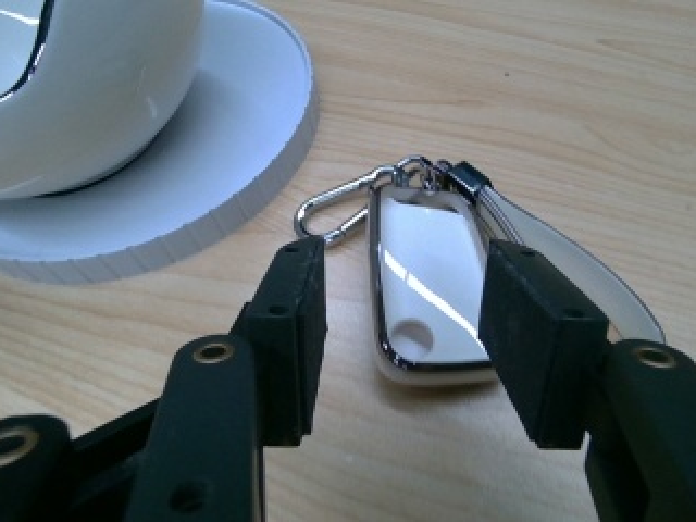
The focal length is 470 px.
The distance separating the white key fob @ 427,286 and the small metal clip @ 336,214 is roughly 5.2 centimeters.
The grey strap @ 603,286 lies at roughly 13.6 centimeters from the camera.
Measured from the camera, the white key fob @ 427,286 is 14.5 centimeters away.
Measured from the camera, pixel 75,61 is 12.5 centimeters away.
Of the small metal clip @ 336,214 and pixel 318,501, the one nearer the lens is pixel 318,501.
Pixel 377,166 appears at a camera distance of 19.1 centimeters.
